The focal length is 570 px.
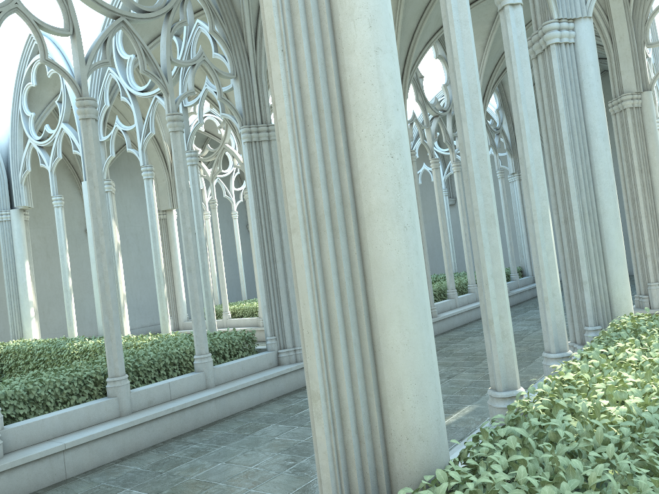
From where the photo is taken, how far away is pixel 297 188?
230cm

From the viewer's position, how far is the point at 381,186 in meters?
2.32

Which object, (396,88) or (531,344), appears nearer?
(396,88)

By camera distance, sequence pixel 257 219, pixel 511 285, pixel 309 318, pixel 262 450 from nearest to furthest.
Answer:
pixel 309 318
pixel 262 450
pixel 257 219
pixel 511 285

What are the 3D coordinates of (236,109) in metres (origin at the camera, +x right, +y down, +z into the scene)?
(-1.43, -2.12, 8.77)

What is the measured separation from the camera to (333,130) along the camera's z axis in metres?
2.38

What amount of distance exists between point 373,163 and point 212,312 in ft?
26.4

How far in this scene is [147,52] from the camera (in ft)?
24.8

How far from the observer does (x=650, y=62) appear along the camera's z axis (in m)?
12.5

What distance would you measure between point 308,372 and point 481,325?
11195 mm

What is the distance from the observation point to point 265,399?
7955 millimetres

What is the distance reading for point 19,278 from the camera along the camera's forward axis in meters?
13.8

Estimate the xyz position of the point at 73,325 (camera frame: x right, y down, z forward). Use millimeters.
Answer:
(-5694, 1736, 12671)

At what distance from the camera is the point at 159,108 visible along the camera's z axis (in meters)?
16.6

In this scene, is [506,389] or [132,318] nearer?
[506,389]

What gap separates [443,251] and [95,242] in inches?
366

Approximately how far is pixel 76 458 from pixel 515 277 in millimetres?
14515

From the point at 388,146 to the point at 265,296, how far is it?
6.61 m

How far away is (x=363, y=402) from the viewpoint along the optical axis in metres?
2.32

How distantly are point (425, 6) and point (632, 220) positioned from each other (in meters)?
6.10

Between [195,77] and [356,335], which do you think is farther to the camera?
[195,77]

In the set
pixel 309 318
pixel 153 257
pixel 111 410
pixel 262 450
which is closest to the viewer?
pixel 309 318

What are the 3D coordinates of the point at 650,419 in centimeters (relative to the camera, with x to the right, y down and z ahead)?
(143, 77, 254)
